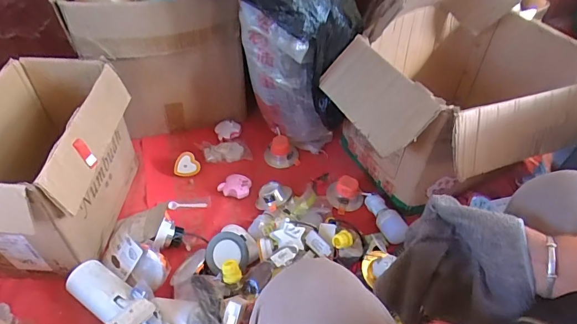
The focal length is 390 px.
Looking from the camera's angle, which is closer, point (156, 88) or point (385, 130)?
point (385, 130)

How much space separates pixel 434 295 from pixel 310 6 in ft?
2.02

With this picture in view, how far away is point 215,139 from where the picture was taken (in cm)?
118.0

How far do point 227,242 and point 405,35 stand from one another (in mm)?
660

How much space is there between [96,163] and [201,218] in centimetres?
29.7

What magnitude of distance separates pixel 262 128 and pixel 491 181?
0.66 m

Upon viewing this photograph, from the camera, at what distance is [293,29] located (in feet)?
2.65

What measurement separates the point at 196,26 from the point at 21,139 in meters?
0.52

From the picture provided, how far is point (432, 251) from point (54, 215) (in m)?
0.63

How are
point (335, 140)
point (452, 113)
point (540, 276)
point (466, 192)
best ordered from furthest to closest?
point (335, 140), point (466, 192), point (452, 113), point (540, 276)

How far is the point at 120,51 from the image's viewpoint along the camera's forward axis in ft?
3.11

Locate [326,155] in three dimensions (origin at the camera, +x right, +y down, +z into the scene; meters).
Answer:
(0.115, -0.021, 1.163)

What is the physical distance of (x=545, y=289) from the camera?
1.343ft

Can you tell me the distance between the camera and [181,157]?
1069mm

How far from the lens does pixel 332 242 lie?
859 mm

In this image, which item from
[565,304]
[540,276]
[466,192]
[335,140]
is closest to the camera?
[565,304]

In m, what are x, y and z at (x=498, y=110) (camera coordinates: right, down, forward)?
(0.400, -0.097, 0.741)

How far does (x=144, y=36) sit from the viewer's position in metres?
0.96

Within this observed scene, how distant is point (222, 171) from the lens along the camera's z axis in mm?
1070

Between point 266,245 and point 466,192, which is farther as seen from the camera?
point 466,192

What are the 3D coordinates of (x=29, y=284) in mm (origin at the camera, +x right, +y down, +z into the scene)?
(-573, 272, 862)

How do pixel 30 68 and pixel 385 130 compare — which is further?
pixel 30 68

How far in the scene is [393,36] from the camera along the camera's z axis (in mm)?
919
